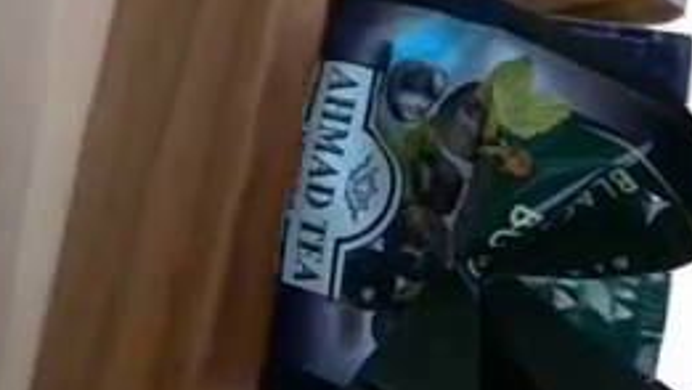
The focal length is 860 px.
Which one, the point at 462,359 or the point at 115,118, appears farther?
the point at 115,118

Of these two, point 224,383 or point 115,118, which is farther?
point 115,118

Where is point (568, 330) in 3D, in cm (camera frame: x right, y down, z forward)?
(2.2, 1.3, 8.6)

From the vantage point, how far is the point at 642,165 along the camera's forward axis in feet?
0.37

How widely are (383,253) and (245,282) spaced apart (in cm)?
1.9

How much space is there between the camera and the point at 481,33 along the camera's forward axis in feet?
0.37

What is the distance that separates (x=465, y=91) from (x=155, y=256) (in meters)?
0.05

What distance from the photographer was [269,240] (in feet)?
0.35

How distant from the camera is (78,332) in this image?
12.6 cm

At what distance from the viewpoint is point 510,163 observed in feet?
0.37

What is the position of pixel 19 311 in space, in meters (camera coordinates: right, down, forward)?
(-0.049, 0.018, 0.135)

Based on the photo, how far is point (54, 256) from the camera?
139 mm

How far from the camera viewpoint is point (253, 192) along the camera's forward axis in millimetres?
105

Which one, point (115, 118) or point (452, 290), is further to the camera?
point (115, 118)

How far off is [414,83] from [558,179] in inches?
0.89

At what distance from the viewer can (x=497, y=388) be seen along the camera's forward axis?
8.7 centimetres

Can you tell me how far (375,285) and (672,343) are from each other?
181mm

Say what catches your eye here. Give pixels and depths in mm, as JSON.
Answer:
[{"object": "dark tea sachet", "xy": [603, 210], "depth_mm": 112}, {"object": "dark-blue sachet", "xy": [375, 197], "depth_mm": 113}]
